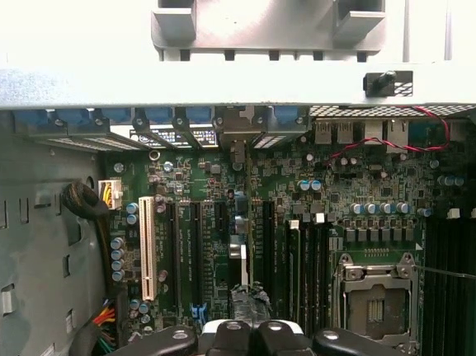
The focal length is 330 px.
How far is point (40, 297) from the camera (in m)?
0.187
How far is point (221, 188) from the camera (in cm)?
27.7
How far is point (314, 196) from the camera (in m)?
0.278
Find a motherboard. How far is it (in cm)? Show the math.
Position in the image: (313, 222)
Opposite edges: (110, 231), (428, 239)
Span in pixels = √((428 - 110)² + (239 - 231)²) = 318 px
Physical span ≈ 27.6 cm
Depth = focal length · physical span / span in pixels = 330 · 27.6 / 318 = 28.6 cm
